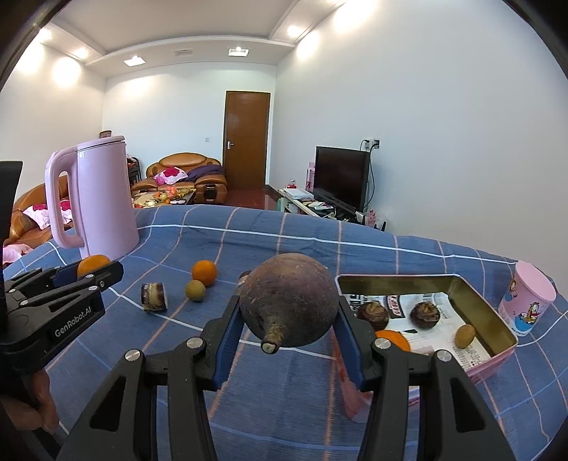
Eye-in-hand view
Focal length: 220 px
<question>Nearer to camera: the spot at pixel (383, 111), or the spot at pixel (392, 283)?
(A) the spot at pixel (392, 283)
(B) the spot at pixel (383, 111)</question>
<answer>A</answer>
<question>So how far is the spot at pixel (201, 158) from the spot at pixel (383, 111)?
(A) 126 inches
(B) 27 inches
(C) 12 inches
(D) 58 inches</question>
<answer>A</answer>
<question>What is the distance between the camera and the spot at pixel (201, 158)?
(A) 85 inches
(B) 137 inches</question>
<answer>B</answer>
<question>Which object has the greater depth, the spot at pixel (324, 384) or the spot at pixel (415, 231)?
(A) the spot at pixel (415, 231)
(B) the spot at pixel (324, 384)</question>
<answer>A</answer>
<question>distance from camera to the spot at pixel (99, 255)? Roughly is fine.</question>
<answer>6 inches</answer>
